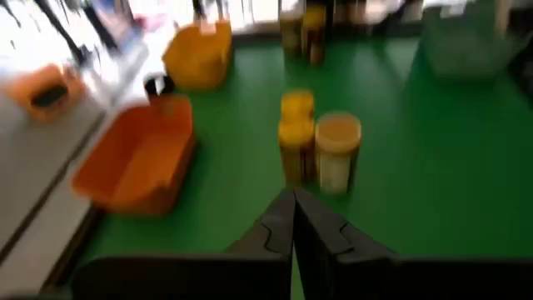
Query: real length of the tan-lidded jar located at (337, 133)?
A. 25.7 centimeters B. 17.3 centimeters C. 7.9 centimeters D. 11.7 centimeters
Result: D. 11.7 centimeters
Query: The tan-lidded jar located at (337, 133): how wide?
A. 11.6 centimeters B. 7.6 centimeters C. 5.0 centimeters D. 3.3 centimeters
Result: C. 5.0 centimeters
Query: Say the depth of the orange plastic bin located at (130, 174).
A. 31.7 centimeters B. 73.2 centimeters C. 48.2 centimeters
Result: C. 48.2 centimeters
